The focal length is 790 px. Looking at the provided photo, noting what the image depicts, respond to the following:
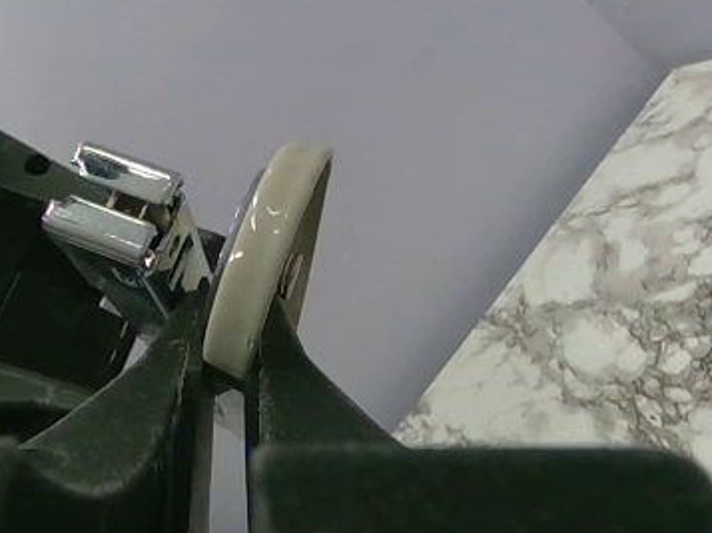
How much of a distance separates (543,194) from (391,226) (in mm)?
185

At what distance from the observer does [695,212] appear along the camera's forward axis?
697mm

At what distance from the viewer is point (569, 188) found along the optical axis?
0.929 metres

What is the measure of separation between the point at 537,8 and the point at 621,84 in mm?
135

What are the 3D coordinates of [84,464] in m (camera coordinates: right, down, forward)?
(-0.026, 0.019, 0.073)

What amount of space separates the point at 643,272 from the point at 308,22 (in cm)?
41.9

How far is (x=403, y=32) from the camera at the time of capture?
2.830ft

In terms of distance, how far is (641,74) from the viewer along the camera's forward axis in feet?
3.106

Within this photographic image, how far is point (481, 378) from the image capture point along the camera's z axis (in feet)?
2.581

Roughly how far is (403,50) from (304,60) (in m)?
0.114

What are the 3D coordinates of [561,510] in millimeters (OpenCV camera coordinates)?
(8, 10, 34)

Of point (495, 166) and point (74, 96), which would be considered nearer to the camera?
point (74, 96)

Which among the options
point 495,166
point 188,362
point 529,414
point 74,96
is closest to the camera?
point 188,362

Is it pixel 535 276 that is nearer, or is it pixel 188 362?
pixel 188 362

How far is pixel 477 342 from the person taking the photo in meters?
0.844

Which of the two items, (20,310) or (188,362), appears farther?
(20,310)

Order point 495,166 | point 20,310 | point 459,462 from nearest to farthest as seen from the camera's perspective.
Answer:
point 459,462 < point 20,310 < point 495,166

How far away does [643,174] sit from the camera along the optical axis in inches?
31.91

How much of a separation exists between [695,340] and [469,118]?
0.386 metres

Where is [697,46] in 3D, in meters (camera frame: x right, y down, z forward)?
(0.367, -0.239, 0.874)

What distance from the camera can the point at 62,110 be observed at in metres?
0.765

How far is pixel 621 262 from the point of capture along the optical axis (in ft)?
2.405

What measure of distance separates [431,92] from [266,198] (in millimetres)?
784
